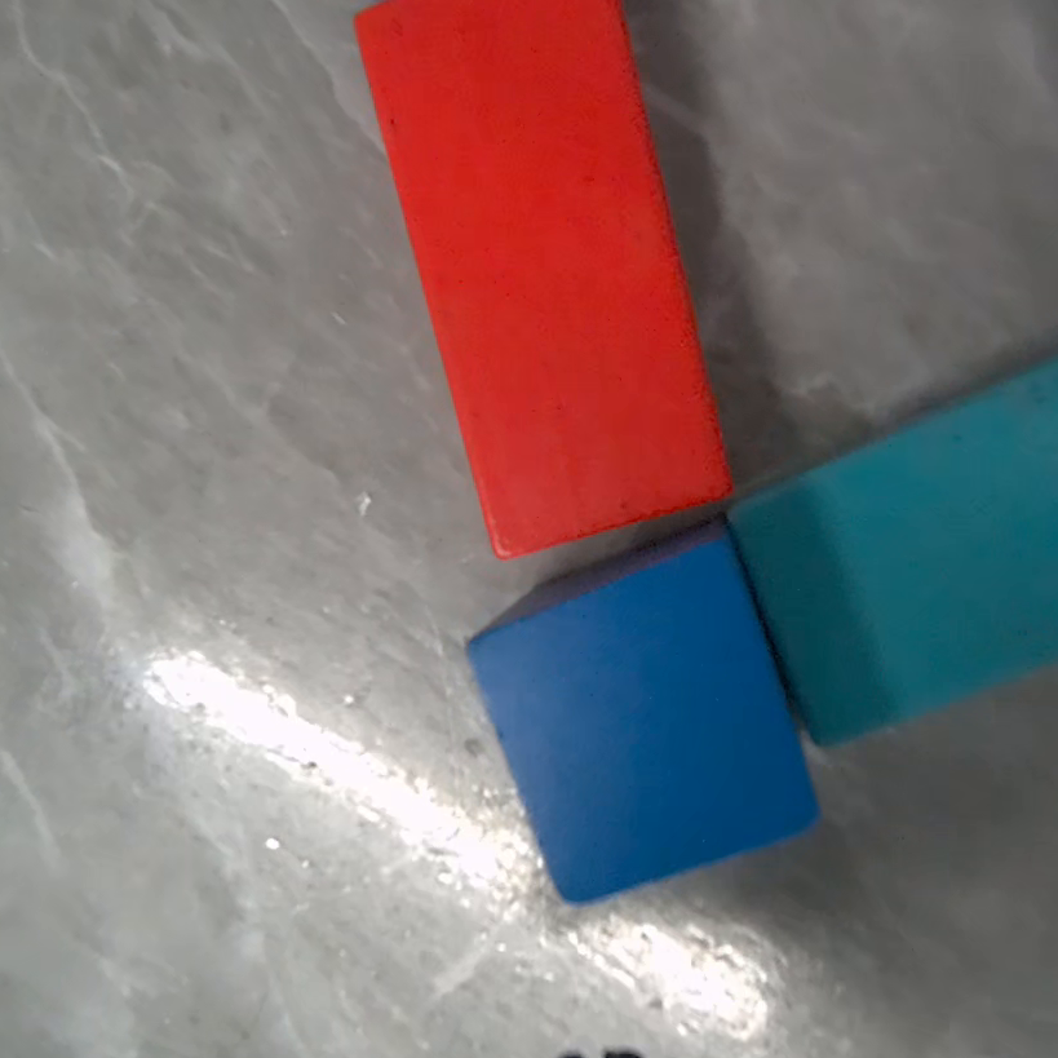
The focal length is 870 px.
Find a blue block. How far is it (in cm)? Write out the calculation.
Pixel: (627, 671)
Edges: (508, 763), (776, 671)
Size in the image = √((776 - 508)² + (763 - 671)²) = 283 px
True size ≈ 2.9 cm
Depth = focal length · true size / size in the image = 870 · 2.9 / 283 = 8.9 cm
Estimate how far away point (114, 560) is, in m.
0.13
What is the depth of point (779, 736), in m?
0.09
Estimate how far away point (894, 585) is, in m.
0.10
